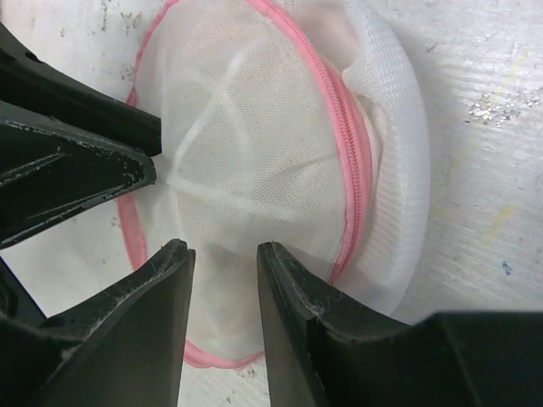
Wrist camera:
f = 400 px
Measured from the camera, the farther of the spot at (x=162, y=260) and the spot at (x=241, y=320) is the spot at (x=241, y=320).
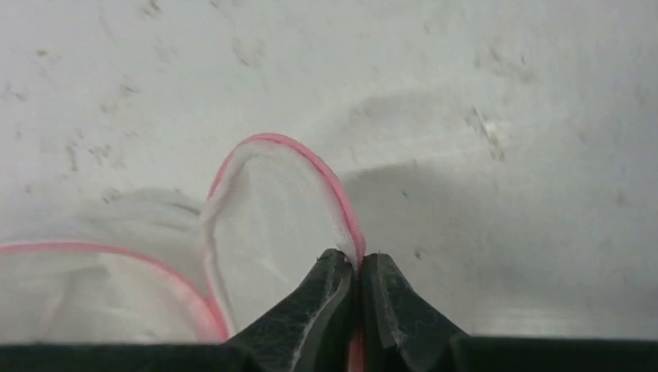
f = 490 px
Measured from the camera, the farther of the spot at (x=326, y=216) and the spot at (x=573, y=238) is the spot at (x=326, y=216).
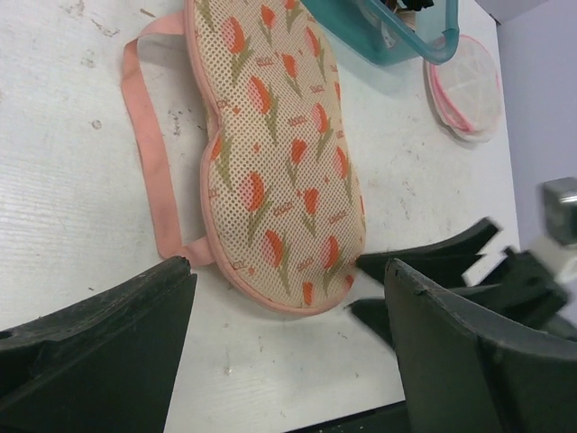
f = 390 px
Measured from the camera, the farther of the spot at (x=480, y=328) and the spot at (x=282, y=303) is the spot at (x=282, y=303).
